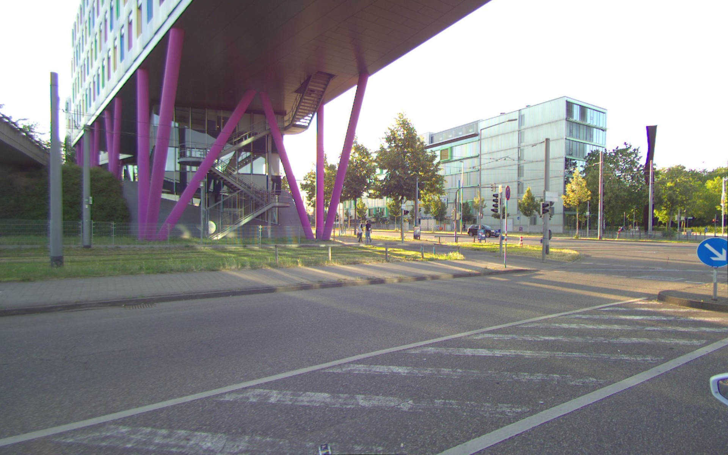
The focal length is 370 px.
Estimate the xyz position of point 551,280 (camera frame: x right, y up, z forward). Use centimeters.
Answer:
(534, -141, 1081)

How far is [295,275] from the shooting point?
1073cm

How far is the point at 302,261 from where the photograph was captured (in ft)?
44.8

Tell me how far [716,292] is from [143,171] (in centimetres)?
3029

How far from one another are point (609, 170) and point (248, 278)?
79.6 meters

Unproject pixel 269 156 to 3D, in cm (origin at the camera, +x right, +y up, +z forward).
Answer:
(-956, 696, 3674)

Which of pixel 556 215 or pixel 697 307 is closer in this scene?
pixel 697 307

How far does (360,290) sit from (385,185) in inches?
1253

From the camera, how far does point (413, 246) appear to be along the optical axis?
24.1m

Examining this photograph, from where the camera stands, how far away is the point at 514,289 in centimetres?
919

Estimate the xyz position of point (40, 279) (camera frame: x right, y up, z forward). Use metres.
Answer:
(-7.88, -1.13, 9.00)

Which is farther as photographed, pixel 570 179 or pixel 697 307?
pixel 570 179

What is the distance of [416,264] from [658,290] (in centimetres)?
721

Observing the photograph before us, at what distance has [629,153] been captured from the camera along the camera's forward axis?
71.7 meters

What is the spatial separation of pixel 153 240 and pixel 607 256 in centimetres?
2599

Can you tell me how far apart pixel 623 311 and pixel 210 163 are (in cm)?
3102

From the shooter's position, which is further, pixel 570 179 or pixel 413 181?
pixel 570 179

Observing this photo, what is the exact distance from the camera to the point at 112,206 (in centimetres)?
3045

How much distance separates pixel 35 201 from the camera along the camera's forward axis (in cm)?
2804

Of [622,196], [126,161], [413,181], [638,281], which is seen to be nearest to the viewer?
[638,281]

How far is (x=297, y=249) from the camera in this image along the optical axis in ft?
67.4

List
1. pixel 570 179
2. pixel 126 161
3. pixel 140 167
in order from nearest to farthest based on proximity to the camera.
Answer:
pixel 140 167, pixel 570 179, pixel 126 161

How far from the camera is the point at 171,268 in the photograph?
11.2 metres
